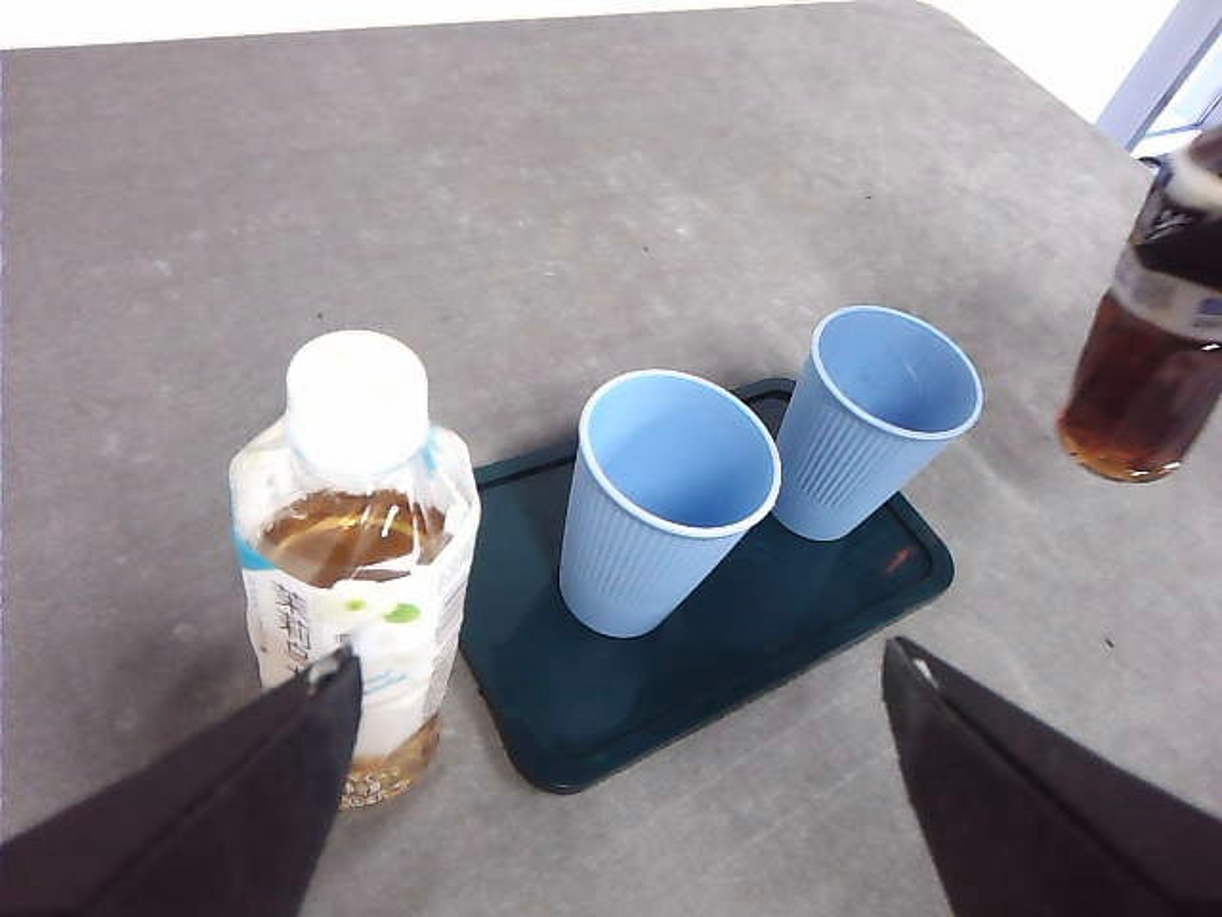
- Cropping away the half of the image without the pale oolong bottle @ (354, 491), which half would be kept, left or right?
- Left.
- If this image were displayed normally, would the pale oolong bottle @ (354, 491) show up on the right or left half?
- Left.
